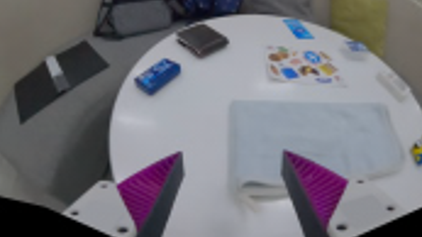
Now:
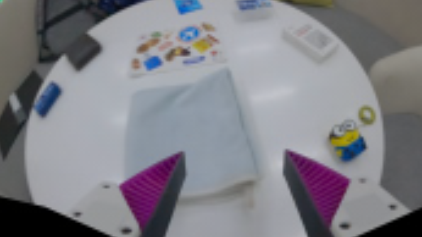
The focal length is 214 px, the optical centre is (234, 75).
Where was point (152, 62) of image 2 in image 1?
[288, 72]
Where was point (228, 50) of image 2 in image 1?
[345, 78]
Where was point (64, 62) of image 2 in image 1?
[175, 43]
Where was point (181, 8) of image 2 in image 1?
[296, 33]
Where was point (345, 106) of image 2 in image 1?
[416, 132]
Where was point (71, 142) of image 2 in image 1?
[210, 129]
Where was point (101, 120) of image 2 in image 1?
[249, 112]
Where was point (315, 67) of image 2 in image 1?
[398, 104]
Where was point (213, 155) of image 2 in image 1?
[359, 151]
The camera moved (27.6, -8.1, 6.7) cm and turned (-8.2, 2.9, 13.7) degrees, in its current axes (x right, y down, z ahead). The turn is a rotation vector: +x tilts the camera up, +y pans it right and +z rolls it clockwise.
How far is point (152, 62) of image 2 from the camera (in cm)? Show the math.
In image 1: (288, 72)
Lens distortion: too large to triangulate
Depth by eye ≈ 45.1 cm
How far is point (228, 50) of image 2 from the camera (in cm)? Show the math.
In image 1: (345, 78)
Lens distortion: too large to triangulate
Depth by eye ≈ 46.9 cm
